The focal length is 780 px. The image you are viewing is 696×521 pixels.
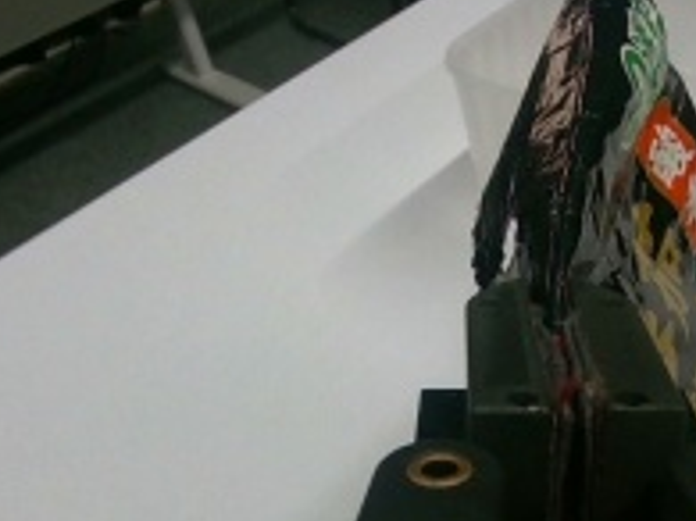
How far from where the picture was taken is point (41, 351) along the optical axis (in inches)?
14.97

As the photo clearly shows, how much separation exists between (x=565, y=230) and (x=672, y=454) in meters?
0.046

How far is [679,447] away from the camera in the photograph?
7.1 centimetres

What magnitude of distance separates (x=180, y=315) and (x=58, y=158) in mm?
1662

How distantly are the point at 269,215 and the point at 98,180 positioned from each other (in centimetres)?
148.4

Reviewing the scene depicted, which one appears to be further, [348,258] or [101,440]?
[348,258]

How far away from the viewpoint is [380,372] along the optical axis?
32.2cm

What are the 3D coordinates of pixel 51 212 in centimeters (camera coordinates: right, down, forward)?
(-61.1, -9.6, 175.8)

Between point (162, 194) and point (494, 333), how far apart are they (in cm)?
38.8

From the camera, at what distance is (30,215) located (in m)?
1.768

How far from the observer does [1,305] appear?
413 millimetres

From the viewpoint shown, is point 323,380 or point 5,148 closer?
point 323,380

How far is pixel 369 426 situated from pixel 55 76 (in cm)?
214.6

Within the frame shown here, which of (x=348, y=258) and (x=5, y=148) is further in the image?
(x=5, y=148)

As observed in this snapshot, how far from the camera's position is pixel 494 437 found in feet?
0.249

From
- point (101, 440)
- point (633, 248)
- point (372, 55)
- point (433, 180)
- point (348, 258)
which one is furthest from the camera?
point (372, 55)

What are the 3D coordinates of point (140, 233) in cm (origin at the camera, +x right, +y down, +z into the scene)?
(-10.7, -1.3, 43.4)

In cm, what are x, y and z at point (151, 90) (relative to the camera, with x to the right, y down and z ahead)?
(-47.7, -41.9, 207.8)

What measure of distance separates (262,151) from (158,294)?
4.68 inches

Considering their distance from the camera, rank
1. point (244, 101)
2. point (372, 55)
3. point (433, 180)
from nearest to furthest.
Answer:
point (433, 180), point (372, 55), point (244, 101)

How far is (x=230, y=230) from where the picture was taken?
41.9cm

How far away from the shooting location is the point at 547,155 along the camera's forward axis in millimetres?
117

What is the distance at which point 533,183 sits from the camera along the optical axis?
0.382 feet
